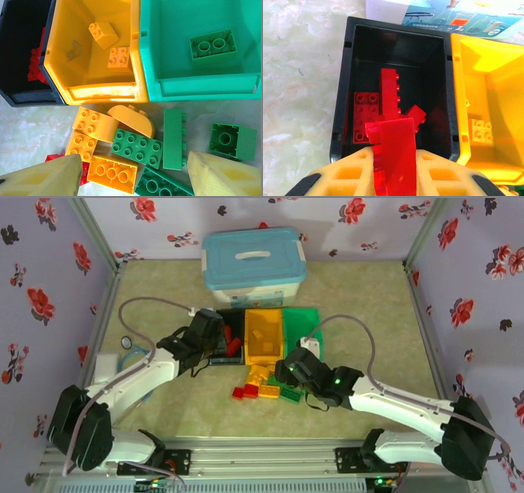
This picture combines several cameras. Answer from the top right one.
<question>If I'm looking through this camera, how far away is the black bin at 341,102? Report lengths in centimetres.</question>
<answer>It's 14.5 cm away.</answer>
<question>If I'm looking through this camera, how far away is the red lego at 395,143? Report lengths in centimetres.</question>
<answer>It's 8.5 cm away.</answer>
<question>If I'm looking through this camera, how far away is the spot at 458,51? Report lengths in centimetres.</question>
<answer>It's 18.6 cm away.</answer>
